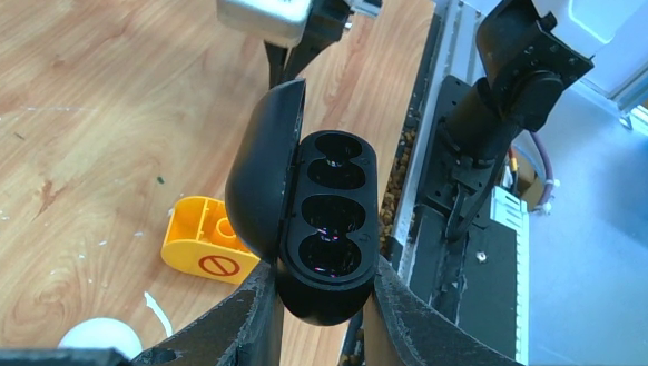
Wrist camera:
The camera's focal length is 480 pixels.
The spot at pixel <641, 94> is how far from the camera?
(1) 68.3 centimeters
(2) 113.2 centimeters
1
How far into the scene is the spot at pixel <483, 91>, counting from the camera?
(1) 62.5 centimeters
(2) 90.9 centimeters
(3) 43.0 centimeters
3
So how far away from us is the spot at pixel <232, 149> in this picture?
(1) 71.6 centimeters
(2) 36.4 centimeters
2
